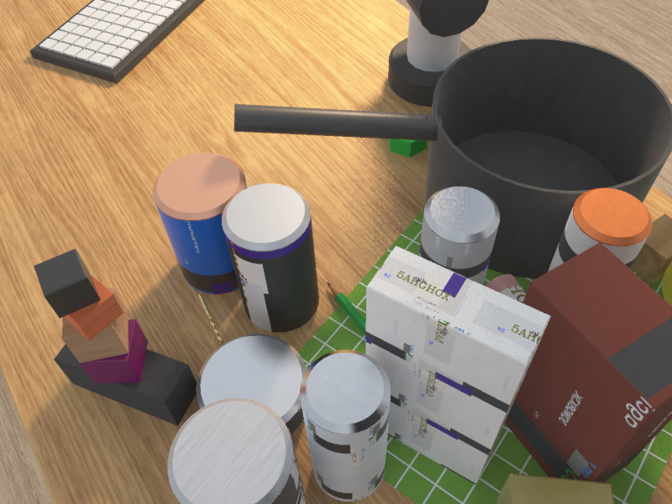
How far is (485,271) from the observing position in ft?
1.58

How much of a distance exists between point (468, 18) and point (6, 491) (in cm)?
123.7

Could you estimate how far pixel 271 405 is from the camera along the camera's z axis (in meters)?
0.47

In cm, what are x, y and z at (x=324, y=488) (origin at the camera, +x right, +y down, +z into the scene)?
(-0.8, 16.7, 45.4)

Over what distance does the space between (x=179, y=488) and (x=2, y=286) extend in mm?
331

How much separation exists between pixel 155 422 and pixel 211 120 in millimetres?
356

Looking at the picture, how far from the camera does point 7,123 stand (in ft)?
2.39

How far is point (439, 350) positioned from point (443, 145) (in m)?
0.23

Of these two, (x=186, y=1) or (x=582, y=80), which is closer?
(x=582, y=80)

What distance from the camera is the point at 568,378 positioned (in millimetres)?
384

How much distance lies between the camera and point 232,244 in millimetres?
466

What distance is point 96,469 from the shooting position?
48.3 centimetres

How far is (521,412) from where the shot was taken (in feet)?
1.51

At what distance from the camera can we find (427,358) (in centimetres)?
37.0

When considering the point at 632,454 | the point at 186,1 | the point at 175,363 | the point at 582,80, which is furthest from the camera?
the point at 186,1

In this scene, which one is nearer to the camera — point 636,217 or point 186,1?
point 636,217

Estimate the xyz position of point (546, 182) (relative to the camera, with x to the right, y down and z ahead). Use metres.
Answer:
(0.210, -0.069, 0.640)
